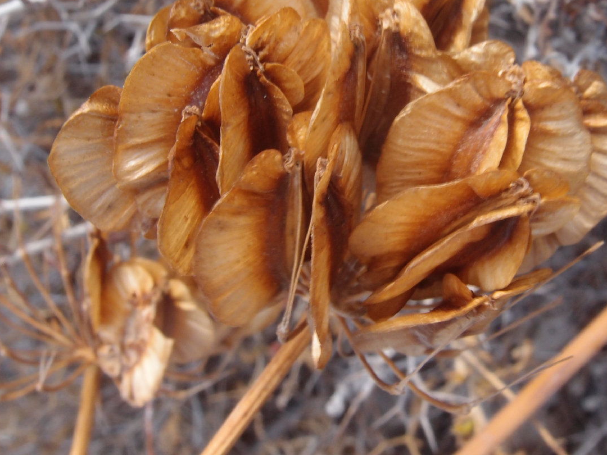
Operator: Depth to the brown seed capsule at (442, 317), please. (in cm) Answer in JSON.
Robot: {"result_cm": 4.5}
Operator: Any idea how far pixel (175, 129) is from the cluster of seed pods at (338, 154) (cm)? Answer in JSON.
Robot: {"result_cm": 1.1}
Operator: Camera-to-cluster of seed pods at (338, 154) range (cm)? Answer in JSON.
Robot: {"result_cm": 4.5}
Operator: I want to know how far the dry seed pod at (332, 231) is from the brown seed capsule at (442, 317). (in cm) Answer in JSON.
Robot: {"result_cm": 0.9}
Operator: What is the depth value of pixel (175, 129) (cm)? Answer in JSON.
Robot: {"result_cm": 4.8}
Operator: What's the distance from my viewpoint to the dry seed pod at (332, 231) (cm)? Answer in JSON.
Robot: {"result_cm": 4.8}
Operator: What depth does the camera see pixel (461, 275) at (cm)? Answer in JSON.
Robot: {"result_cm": 4.9}
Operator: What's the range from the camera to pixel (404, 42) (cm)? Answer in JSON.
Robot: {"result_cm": 5.0}
